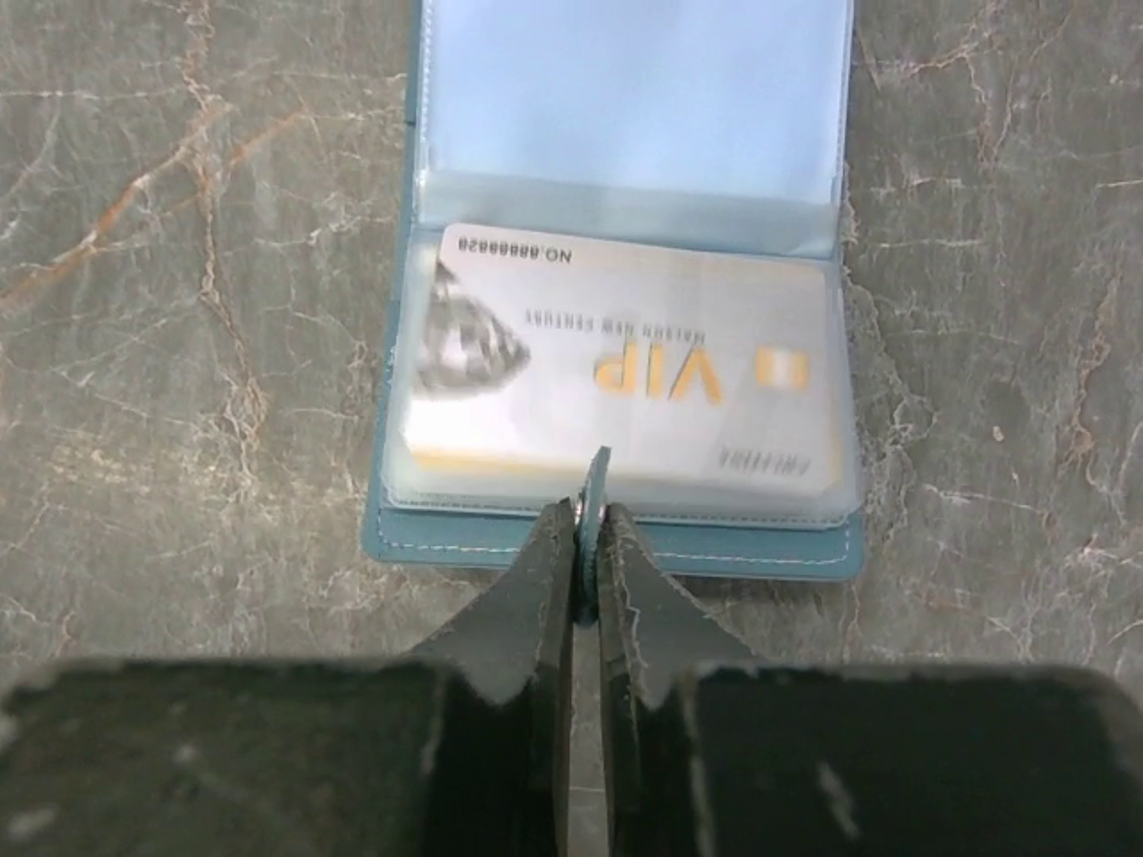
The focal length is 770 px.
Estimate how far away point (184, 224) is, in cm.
17.7
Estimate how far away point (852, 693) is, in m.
0.032
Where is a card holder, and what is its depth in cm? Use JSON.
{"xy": [706, 170], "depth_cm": 17.2}
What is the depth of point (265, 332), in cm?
17.8
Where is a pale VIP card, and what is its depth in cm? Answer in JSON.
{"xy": [638, 349], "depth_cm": 16.4}
